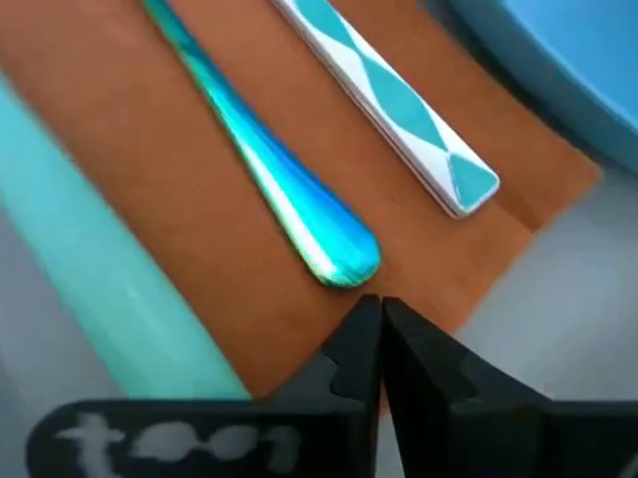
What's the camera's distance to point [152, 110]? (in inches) Roughly 4.8 inches
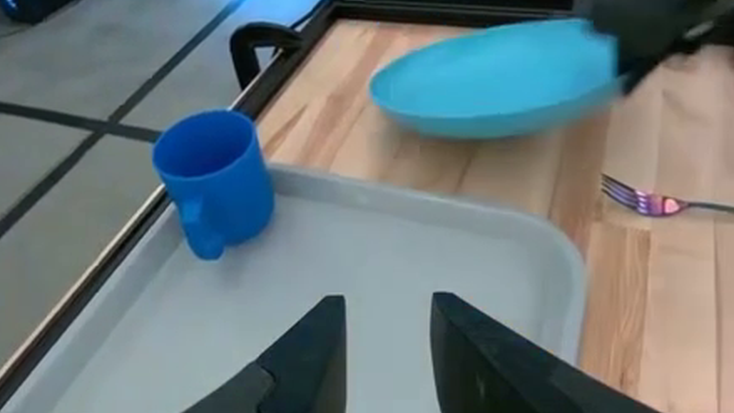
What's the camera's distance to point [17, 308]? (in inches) Roughly 64.3 inches
